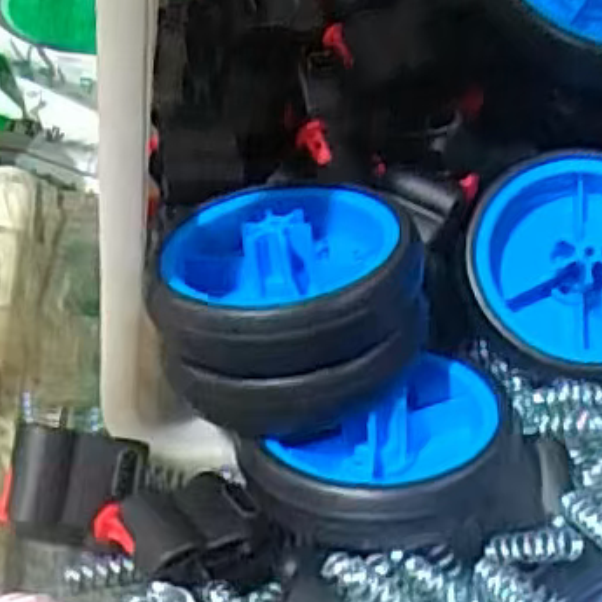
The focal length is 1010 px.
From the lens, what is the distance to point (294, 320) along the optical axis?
1.424ft

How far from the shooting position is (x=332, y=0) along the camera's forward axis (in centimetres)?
62.5

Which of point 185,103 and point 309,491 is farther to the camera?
point 185,103

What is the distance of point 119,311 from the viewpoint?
47.2 cm

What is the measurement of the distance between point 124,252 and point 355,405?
0.420ft

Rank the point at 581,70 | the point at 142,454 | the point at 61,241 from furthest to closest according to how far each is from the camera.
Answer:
the point at 61,241, the point at 581,70, the point at 142,454

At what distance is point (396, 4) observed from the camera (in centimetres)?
60.3

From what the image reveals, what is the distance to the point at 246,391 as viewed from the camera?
1.532 ft

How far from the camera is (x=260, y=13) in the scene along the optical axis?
58.8cm

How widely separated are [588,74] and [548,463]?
212 millimetres

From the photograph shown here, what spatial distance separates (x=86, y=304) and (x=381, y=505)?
0.844 feet

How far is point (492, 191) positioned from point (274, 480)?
0.212 m

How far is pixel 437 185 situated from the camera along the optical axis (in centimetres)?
55.6

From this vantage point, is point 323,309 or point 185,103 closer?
point 323,309

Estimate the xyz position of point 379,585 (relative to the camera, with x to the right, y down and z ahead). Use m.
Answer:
(0.033, 0.121, 0.443)

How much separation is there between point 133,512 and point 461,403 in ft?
0.558

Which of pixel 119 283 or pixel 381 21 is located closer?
pixel 119 283

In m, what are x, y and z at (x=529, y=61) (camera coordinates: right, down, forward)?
(0.127, -0.133, 0.563)

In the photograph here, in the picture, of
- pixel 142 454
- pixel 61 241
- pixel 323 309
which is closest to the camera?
pixel 323 309

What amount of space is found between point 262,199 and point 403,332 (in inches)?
4.47

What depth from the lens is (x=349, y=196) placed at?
52.4cm

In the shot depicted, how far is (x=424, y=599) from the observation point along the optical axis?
0.458 meters

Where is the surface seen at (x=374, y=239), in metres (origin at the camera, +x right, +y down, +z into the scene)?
(0.038, -0.032, 0.532)
